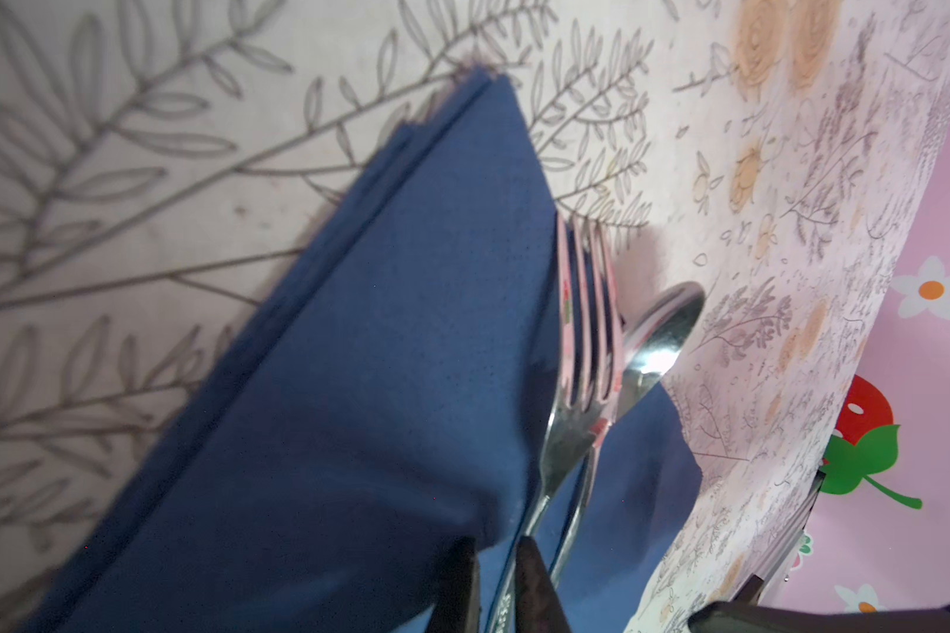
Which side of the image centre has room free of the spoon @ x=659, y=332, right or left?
left
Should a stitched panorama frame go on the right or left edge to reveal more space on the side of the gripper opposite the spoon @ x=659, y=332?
left
